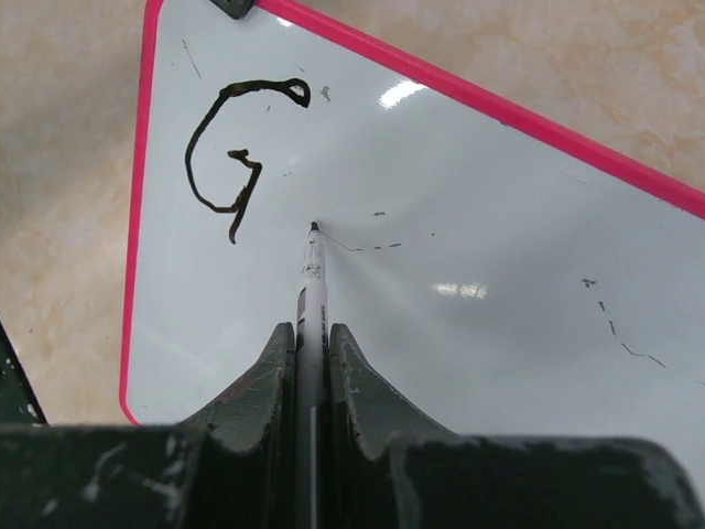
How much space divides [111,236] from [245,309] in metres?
0.230

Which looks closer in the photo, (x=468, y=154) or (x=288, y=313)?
(x=468, y=154)

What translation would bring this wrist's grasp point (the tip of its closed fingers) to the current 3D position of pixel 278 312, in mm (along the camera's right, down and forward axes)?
(-24, 1, 75)

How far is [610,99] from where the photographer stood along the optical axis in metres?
0.383

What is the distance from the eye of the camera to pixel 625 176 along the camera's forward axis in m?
0.145

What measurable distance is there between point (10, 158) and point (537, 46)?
46.8cm

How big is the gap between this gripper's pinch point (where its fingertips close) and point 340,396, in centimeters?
5.9

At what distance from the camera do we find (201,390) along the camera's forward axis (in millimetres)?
279

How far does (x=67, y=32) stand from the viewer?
0.429 meters

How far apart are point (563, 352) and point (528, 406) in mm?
32

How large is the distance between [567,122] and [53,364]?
1.522 ft

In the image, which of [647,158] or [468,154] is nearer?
[468,154]

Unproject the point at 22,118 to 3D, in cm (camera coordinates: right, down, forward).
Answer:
(-30.3, -13.4, 42.0)

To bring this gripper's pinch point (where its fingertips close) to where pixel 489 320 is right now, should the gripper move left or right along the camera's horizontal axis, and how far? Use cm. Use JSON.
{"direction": "right", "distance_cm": 6.3}

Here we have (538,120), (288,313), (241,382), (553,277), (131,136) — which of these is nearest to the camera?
(241,382)

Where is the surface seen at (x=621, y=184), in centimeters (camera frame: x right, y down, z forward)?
(8.1, -2.4, 14.6)

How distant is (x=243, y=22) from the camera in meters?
0.162

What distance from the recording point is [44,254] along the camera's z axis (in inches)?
15.73

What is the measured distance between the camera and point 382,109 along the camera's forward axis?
16.0 centimetres

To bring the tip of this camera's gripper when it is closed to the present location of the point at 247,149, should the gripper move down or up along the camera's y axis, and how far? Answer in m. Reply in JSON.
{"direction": "up", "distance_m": 0.067}

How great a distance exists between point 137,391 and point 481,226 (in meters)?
0.250

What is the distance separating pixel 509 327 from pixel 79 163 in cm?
39.3

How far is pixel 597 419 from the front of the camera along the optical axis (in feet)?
0.610

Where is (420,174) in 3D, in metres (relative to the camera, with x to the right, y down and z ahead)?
(0.023, -0.031, 0.166)

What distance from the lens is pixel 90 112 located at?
1.363ft

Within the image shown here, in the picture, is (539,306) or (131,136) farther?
(131,136)

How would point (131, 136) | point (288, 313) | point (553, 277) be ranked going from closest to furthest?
point (553, 277), point (288, 313), point (131, 136)
